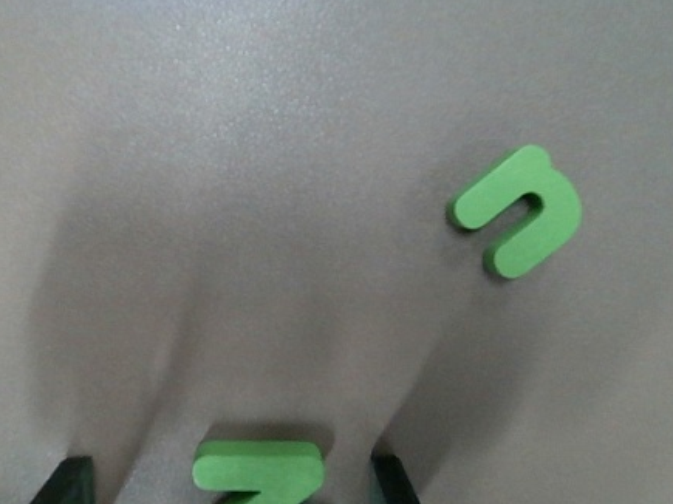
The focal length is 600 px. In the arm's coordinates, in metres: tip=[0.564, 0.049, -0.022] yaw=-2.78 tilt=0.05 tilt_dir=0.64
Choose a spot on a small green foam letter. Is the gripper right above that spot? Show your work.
Small green foam letter: pixel (268, 476)
Going straight down, the gripper lands at: (229, 476)
Error right in the picture ≈ 0.012 m
Error up in the picture ≈ 0.012 m
Picture right, in the arm's axes = (cos(yaw), sin(yaw)) = (cos(-2.78), sin(-2.78)) = (-0.935, -0.354)
Picture up, in the arm's axes = (-sin(yaw), cos(yaw)) = (0.354, -0.935)
Move = error right × picture right + error up × picture up = 0.012 × (-0.935, -0.354) + 0.012 × (0.354, -0.935) = (-0.007, -0.015) m
New position = tip + move = (0.564, 0.049) + (-0.007, -0.015) = (0.557, 0.034) m
Distance to move = √((-0.007)² + (-0.015)²) = 0.017 m
Lined up (within 0.02 m)? 0.017 < 0.02, so yes
